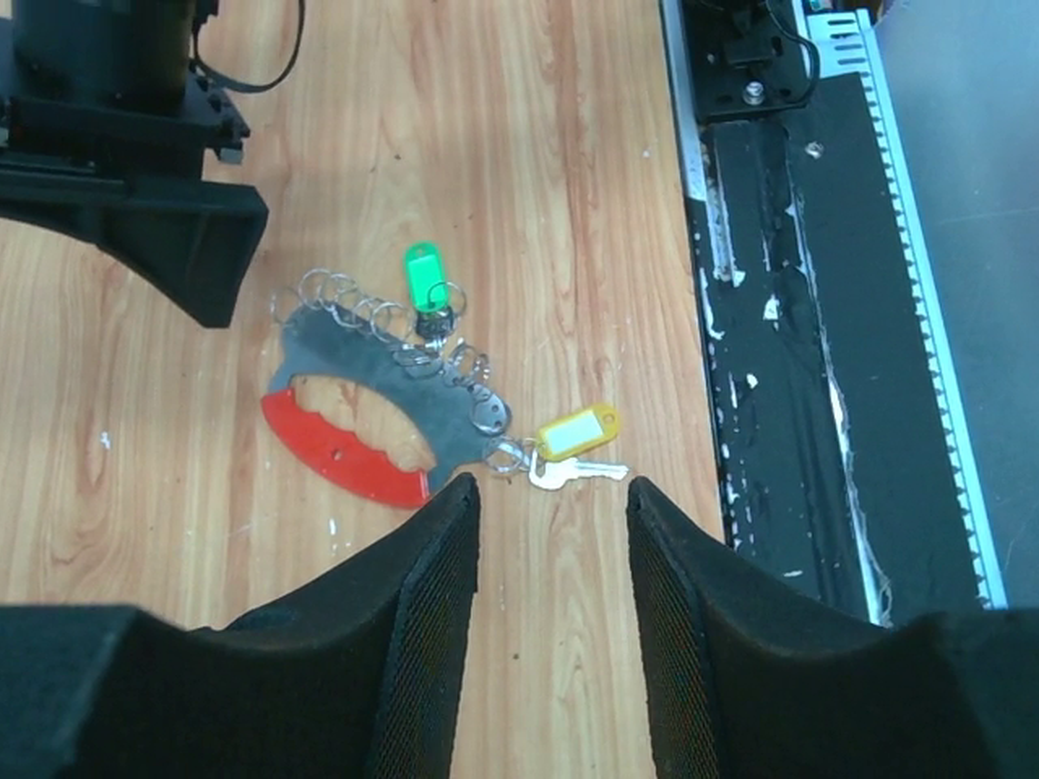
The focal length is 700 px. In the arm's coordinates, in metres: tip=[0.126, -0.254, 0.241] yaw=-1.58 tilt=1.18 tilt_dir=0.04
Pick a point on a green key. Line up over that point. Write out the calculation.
Green key: pixel (426, 276)
Going straight down, the gripper lands at: (603, 564)
Offset right in the picture ≈ -0.105 m
Offset up in the picture ≈ 0.165 m
Picture right, in the arm's axes = (cos(yaw), sin(yaw)) = (cos(-1.58), sin(-1.58)) = (-0.009, -1.000)
Picture up, in the arm's axes = (-sin(yaw), cos(yaw)) = (1.000, -0.009)
Move = offset right × picture right + offset up × picture up = -0.105 × (-0.009, -1.000) + 0.165 × (1.000, -0.009) = (0.166, 0.104) m
New position = tip + move = (0.126, -0.254) + (0.166, 0.104) = (0.292, -0.150) m
Distance to move = √(0.166² + 0.104²) = 0.196 m
Already lined up (within 0.02 m)? 0.196 ≥ 0.02, so no
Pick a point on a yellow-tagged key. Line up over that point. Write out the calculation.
Yellow-tagged key: pixel (570, 437)
Going straight down, the gripper lands at: (603, 564)
Offset right in the picture ≈ -0.018 m
Offset up in the picture ≈ 0.068 m
Picture right, in the arm's axes = (cos(yaw), sin(yaw)) = (cos(-1.58), sin(-1.58)) = (-0.009, -1.000)
Picture up, in the arm's axes = (-sin(yaw), cos(yaw)) = (1.000, -0.009)
Move = offset right × picture right + offset up × picture up = -0.018 × (-0.009, -1.000) + 0.068 × (1.000, -0.009) = (0.068, 0.017) m
New position = tip + move = (0.126, -0.254) + (0.068, 0.017) = (0.194, -0.237) m
Distance to move = √(0.068² + 0.017²) = 0.070 m
Already lined up (within 0.02 m)? 0.070 ≥ 0.02, so no
